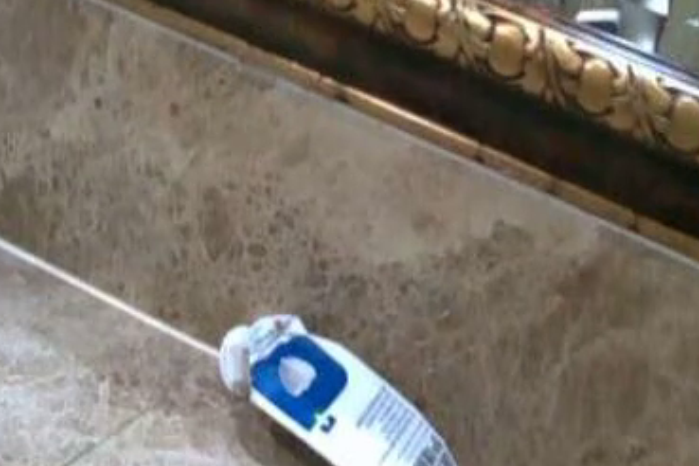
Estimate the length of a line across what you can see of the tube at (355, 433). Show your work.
Physical size ≈ 4.8 cm
Edge pixels: (329, 464), (395, 388)
Apparent size = √((395 − 329)² + (464 − 388)²) = 101 px
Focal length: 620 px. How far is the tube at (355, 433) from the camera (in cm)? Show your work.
Depth = focal length × physical size ÷ apparent size = 620 × 4.8 ÷ 101 = 29.5 cm
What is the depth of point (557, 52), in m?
0.257
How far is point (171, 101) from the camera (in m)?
0.320
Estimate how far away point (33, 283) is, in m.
0.346
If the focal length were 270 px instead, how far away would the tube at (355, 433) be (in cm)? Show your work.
Depth = focal length × physical size ÷ apparent size = 270 × 4.8 ÷ 101 = 12.8 cm
